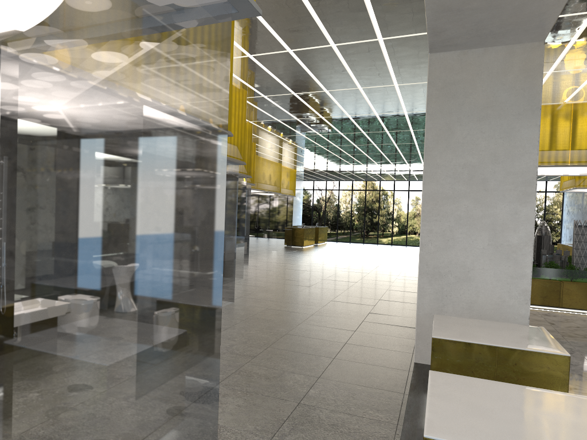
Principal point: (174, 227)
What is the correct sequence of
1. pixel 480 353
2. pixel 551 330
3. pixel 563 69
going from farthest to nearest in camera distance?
pixel 551 330 > pixel 563 69 > pixel 480 353

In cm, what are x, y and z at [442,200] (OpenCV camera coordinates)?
(457, -45, 834)

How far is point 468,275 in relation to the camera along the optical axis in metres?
8.18

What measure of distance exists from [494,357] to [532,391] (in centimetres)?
161

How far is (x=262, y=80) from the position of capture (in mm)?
12428

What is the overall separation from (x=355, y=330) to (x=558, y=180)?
1505 inches

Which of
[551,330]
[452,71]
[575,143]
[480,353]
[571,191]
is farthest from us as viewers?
[571,191]

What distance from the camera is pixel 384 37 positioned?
9.18 metres

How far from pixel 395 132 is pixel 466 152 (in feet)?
39.8

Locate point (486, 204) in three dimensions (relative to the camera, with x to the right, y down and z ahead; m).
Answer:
(5.13, -0.37, 8.04)

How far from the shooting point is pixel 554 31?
8624mm

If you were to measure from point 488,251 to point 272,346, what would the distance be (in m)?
4.01

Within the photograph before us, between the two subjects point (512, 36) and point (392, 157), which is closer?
point (512, 36)

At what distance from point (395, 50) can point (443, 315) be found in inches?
224

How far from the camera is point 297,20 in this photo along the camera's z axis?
852 cm

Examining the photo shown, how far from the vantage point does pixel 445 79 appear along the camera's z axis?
8.29 m

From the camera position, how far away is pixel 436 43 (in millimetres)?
7893

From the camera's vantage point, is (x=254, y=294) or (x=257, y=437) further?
(x=254, y=294)

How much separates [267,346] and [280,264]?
51.3 ft

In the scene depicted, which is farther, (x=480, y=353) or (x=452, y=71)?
(x=452, y=71)

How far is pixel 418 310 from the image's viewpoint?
8549 mm

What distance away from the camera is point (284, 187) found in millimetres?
34798

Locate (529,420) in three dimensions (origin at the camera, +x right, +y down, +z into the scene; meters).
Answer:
(2.45, 1.34, 3.39)
